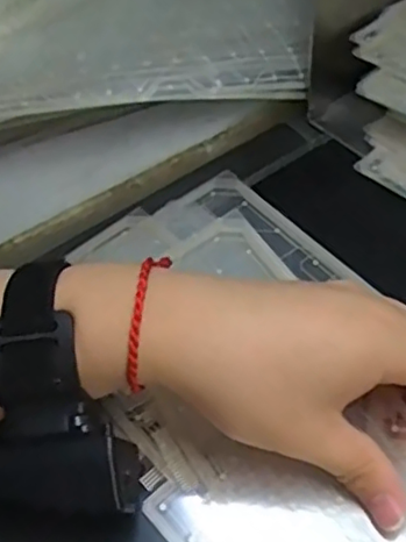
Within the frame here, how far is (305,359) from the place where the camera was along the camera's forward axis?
0.27 m

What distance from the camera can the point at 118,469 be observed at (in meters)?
0.28

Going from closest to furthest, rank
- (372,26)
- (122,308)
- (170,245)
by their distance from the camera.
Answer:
(122,308) < (170,245) < (372,26)

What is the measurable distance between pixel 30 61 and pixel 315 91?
0.18 metres

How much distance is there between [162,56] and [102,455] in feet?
0.85

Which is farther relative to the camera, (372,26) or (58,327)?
(372,26)

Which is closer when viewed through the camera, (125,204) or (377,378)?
(377,378)

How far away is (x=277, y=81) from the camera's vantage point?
1.468 ft

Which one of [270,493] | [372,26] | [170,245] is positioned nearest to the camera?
[270,493]

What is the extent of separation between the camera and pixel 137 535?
291 millimetres

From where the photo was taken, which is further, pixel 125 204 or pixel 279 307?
pixel 125 204

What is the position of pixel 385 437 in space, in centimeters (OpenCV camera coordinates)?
(7.9, 7.2, 30.9)

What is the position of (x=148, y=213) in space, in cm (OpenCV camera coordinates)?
(-3.3, -3.5, 41.9)

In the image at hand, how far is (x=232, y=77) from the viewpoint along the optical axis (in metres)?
0.44

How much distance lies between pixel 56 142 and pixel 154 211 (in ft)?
0.30

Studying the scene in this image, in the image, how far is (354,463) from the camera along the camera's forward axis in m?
0.28

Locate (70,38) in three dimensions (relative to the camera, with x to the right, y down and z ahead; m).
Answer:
(-0.084, -0.147, 0.434)

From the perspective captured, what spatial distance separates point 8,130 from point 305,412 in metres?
0.25

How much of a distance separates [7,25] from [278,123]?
0.20 meters

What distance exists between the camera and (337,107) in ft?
1.52

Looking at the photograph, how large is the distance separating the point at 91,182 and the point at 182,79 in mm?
86

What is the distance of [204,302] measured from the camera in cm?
27.8

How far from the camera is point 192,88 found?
43.0cm
